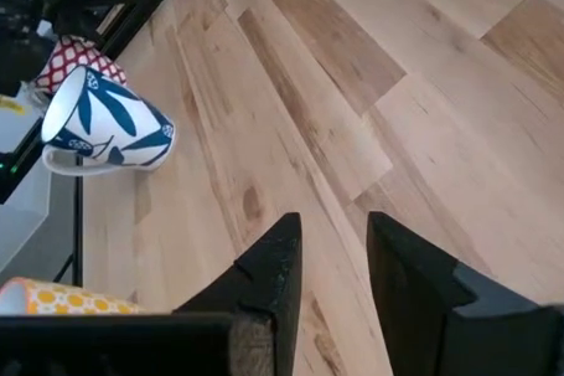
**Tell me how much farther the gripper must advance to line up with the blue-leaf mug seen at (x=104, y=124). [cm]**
~26 cm.

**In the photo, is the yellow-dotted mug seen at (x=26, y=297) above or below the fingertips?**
Below.

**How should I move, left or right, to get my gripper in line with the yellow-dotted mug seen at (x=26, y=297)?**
Left.

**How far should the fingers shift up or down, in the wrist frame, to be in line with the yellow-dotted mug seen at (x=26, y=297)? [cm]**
Down: 13 cm.

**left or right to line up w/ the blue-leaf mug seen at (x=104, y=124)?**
Left.

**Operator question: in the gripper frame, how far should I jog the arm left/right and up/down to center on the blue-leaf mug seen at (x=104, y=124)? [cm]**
Left: 19 cm / down: 4 cm.

